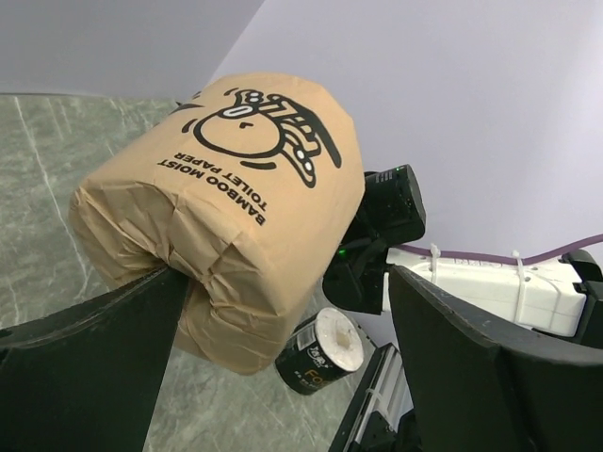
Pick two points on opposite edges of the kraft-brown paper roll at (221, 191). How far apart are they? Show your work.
Physical size ≈ 8.8 cm
Opposite edges: (152, 129), (318, 278)
Size in pixels = sqrt((318 - 152)^2 + (278 - 129)^2) = 223 px
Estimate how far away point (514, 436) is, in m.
0.066
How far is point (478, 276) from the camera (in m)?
0.353
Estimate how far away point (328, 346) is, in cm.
52.3
